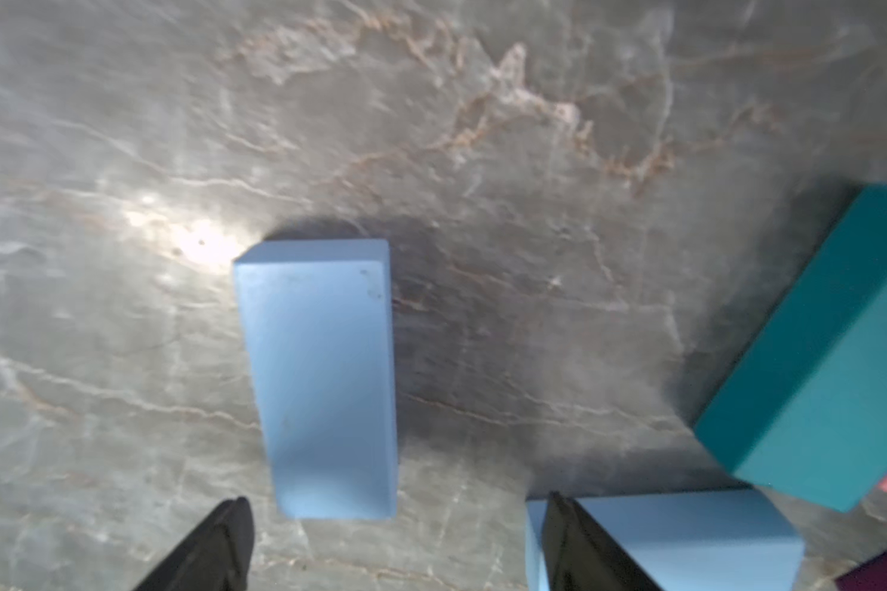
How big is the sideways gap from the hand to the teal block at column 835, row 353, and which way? Right: 3.3 in
